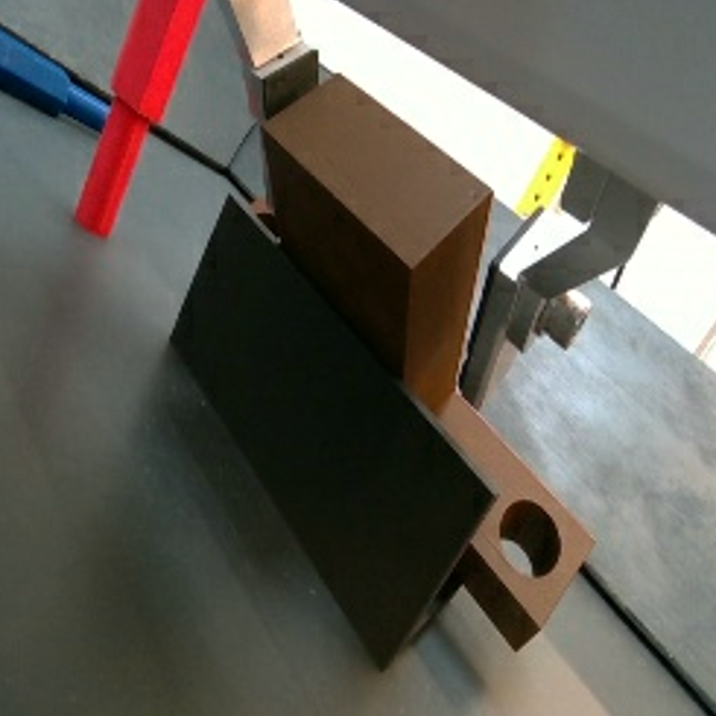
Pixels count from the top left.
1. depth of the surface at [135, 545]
about 100 millimetres
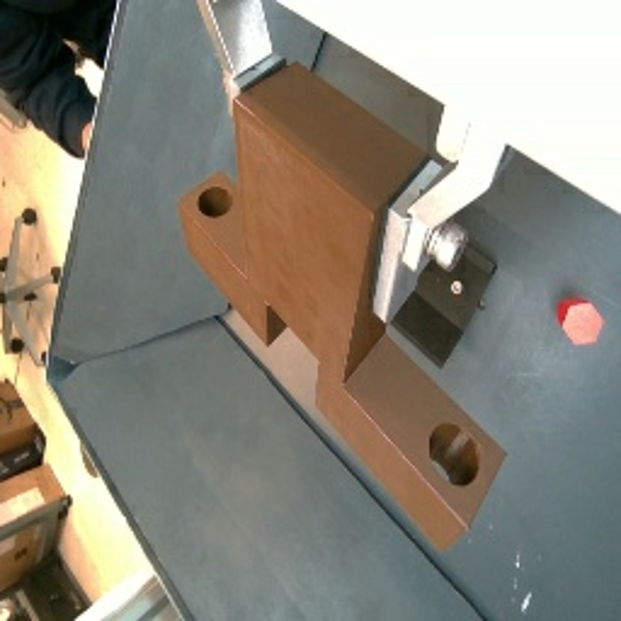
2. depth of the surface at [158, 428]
about 480 millimetres
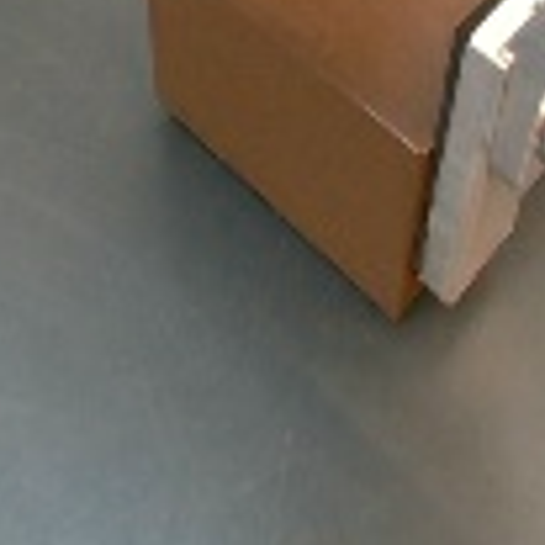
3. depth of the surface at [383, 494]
about 125 millimetres
